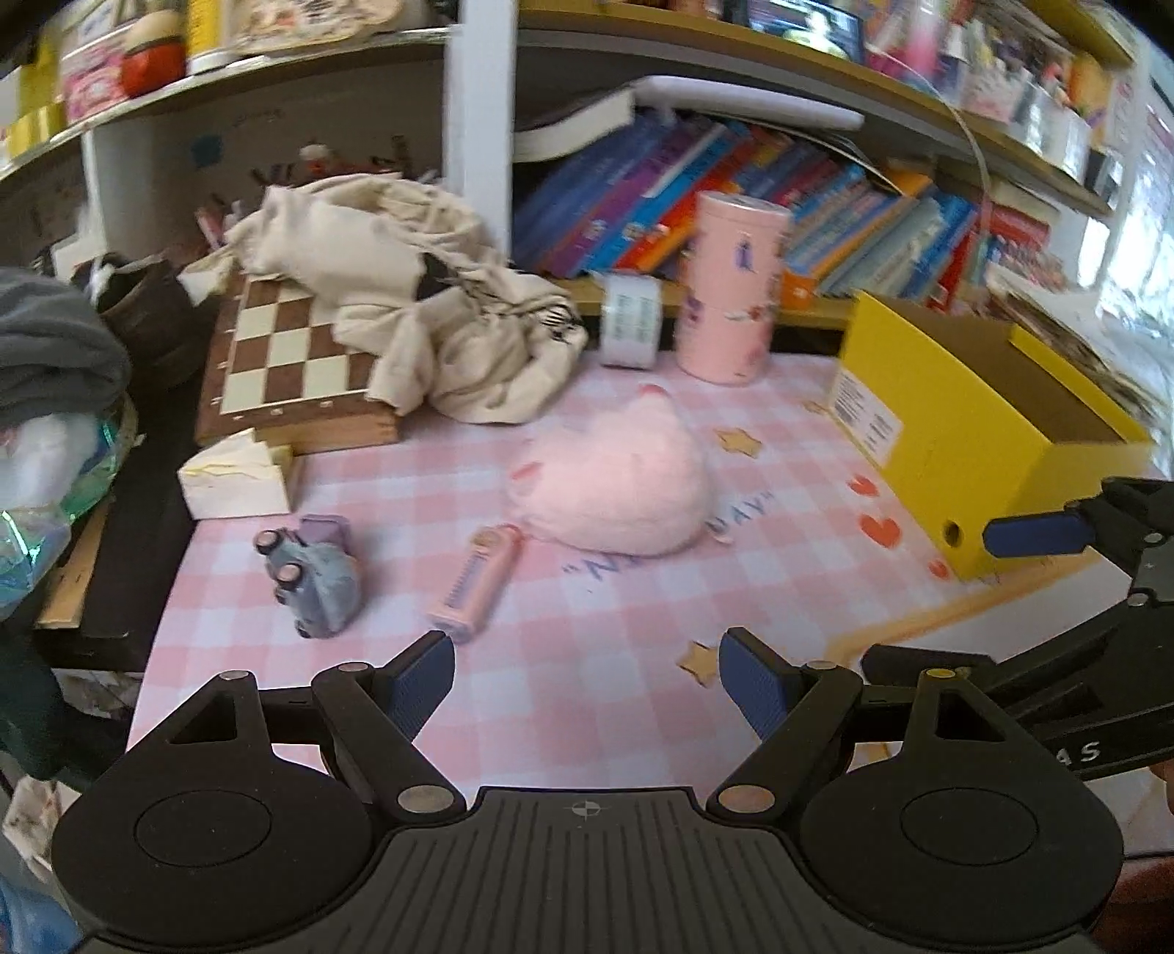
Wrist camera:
Question: right or left: where does the yellow cardboard box at (976, 422) have to go to get to the small grey-purple toy?
Answer: Left.

Question: Which way, up or down in the image, would the pink cylinder have to slide to end up at the small grey-purple toy?
Answer: Down.

Question: The small grey-purple toy stays where it is. Does the tape roll need to be moved left or right to reach it?
Answer: Left.

Question: For the yellow cardboard box at (976, 422) to end up at the pink cylinder, does it shift right or left?
Answer: Left.

Question: The small grey-purple toy doesn't move, so does the tape roll have to travel farther from the camera or closer to the camera to get to it?
Answer: Closer.

Question: Against the pink cylinder, is the yellow cardboard box at (976, 422) down or up in the picture?
Answer: Down.

